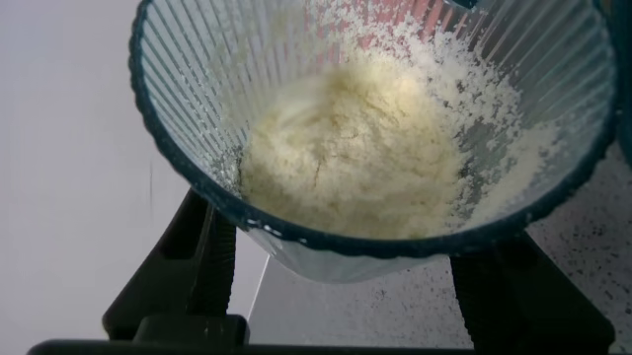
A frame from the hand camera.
Q1. camera to the spot at (242, 242) distance pls
1: 0.29 m 2: 0.61 m
A1. 2

Q2. What's the distance to the spot at (54, 301) from the camera position?
1: 2.07 m 2: 4.17 m 3: 0.51 m 4: 1.02 m
A2. 3

Q3. What is the depth value of the spot at (547, 264)?
1: 0.08 m 2: 0.04 m
A3. 1

Q4. depth from camera for the spot at (16, 259)
1: 1.04 m 2: 0.45 m 3: 0.69 m
A4. 2

Q5. From the spot at (37, 128), how far is the spot at (309, 314)?
1: 0.81 m 2: 2.32 m 3: 0.48 m 4: 1.37 m
A5. 3

